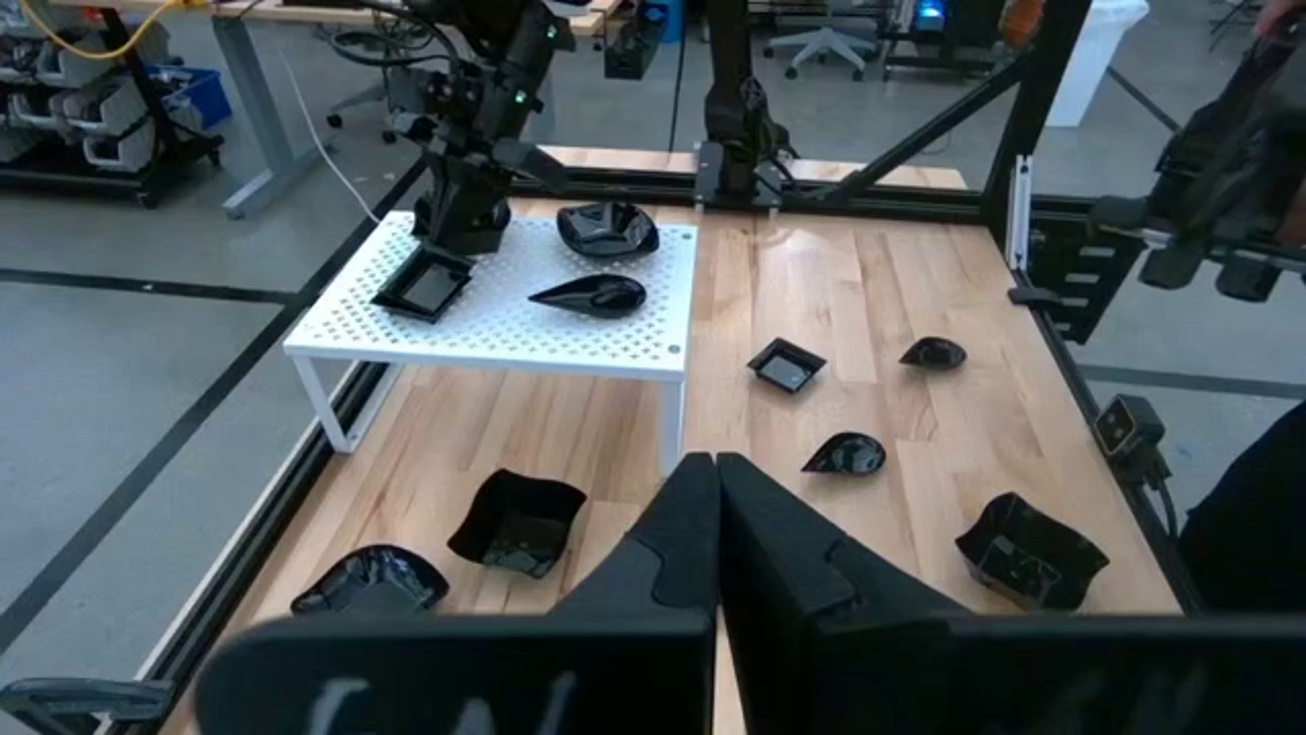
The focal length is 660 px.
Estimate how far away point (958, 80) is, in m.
3.656
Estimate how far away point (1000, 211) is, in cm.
89.6
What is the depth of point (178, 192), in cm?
271.0
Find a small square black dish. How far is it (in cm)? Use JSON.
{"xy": [786, 366], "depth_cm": 69.4}
